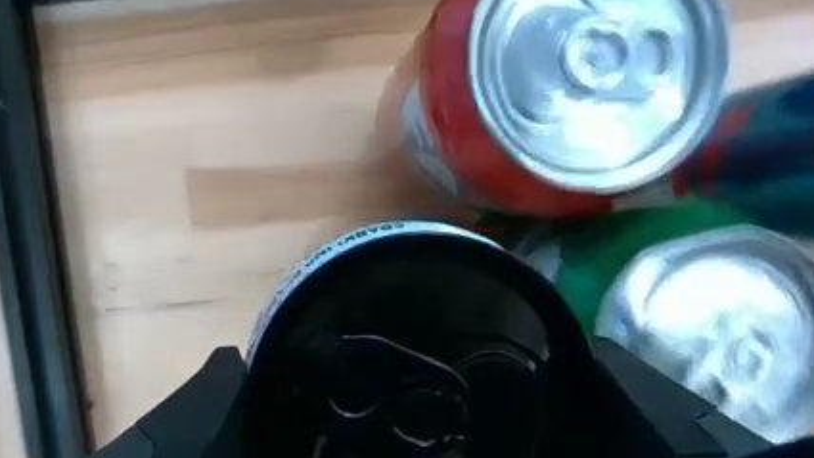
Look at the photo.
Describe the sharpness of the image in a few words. Somewhat blurry
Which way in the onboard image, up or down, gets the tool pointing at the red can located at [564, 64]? up
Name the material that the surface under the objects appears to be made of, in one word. Wood
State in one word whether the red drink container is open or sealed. Sealed
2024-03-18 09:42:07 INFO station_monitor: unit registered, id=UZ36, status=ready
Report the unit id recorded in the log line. UZ36
